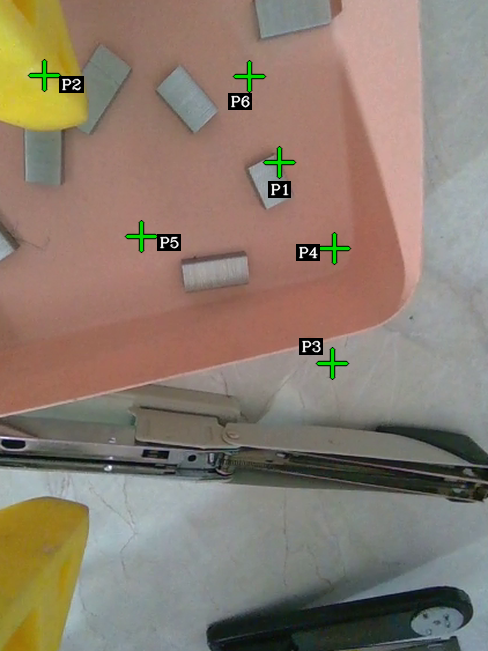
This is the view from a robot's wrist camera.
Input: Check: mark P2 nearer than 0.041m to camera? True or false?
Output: false
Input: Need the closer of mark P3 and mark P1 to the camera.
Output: mark P1
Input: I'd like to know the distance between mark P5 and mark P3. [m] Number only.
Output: 0.106
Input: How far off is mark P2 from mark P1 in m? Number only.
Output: 0.111
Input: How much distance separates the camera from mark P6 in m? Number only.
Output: 0.161
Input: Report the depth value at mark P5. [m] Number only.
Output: 0.179
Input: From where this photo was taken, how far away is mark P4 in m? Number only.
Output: 0.194
